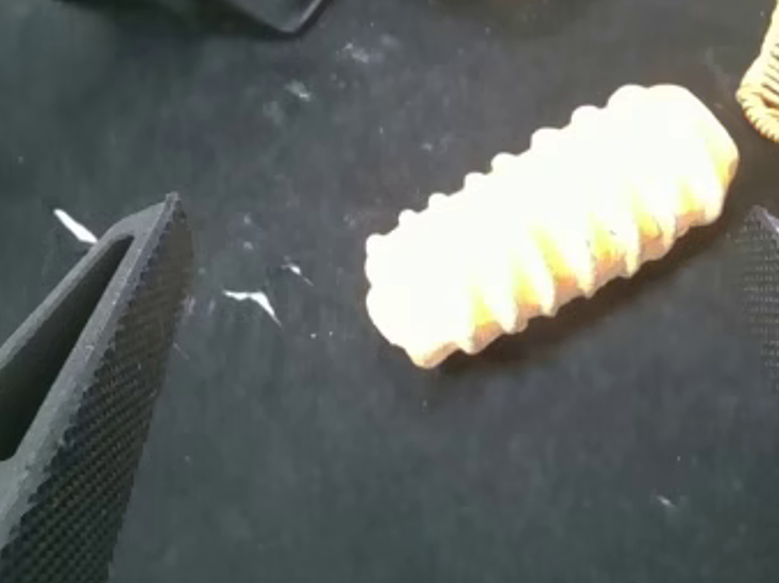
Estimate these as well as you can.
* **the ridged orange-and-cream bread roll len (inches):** 5.7
